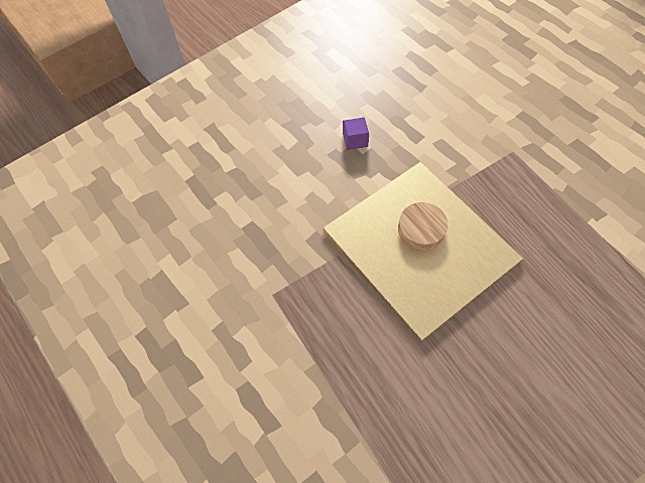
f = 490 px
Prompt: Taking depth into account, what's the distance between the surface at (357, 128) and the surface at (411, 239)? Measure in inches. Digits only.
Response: 6.2

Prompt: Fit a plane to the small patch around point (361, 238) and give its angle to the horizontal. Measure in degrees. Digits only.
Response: 0

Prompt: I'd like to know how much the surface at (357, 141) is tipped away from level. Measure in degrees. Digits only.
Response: 89

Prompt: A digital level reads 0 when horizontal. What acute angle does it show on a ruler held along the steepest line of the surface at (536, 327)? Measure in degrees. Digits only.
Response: 0

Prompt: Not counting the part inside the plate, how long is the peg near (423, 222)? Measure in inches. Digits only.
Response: 0.6

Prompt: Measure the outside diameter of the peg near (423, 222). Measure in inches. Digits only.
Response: 2.0

